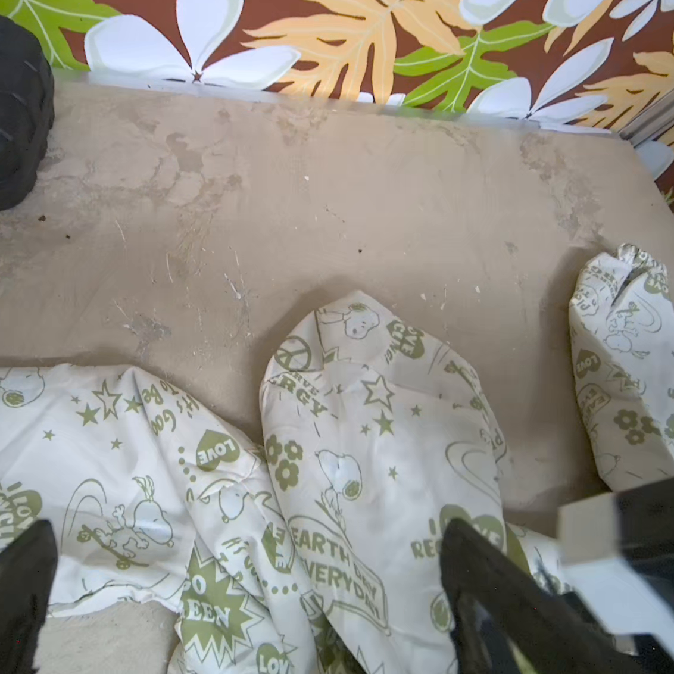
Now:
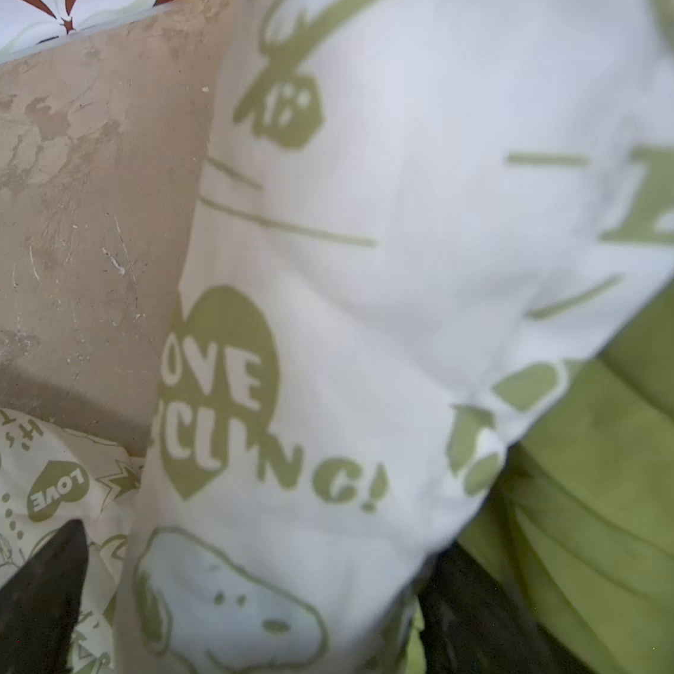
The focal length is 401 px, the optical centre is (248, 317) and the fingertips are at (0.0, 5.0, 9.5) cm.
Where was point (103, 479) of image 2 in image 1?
[249, 450]
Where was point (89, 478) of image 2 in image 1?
[239, 448]
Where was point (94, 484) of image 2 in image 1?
[243, 453]
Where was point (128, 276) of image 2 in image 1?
[243, 301]
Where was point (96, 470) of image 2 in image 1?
[242, 443]
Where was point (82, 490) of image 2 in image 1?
[234, 456]
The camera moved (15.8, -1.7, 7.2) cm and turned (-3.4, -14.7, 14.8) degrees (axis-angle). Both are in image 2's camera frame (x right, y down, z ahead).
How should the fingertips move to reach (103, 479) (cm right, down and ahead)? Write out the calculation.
In image 1: (249, 450)
Lens distortion: small
With the camera's turn undone = (249, 450) rotated by (3.4, 14.7, -14.8) degrees = (385, 411)
Parallax in x = 385 − 103 = 282 px
Pixels from centre = 385 − 248 = 137 px
Depth = (focal length × move right − pixels from centre × move ahead) ÷ parallax = (401 × 15.8 − 137 × 7.2) ÷ 282 = (6335.8 − 986.4) ÷ 282 = 5349.4 ÷ 282 = 19.0 cm
Right of the camera ≈ -6.9 cm
Down from the camera ≈ 7.2 cm
Offset = (right, down, depth) − fingertips = (-6.9, 7.2, 19.0) − (0.0, 5.0, 9.5) = (-6.9, 2.2, 9.5) cm
Between the fingers? no
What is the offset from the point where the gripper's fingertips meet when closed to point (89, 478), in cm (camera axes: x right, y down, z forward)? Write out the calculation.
In image 1: (239, 448)
Lens distortion: small
With the camera's turn undone = (239, 448) rotated by (3.4, 14.7, -14.8) degrees = (374, 411)
Parallax in x = 374 − 89 = 285 px
Pixels from centre = 374 − 248 = 126 px
Depth = (focal length × move right − pixels from centre × move ahead) ÷ parallax = (401 × 15.8 − 126 × 7.2) ÷ 285 = (6335.8 − 907.2) ÷ 285 = 5428.6 ÷ 285 = 19.0 cm
Right of the camera ≈ -7.6 cm
Down from the camera ≈ 7.2 cm
Offset = (right, down, depth) − fingertips = (-7.6, 7.2, 19.0) − (0.0, 5.0, 9.5) = (-7.6, 2.2, 9.5) cm
Between the fingers? no
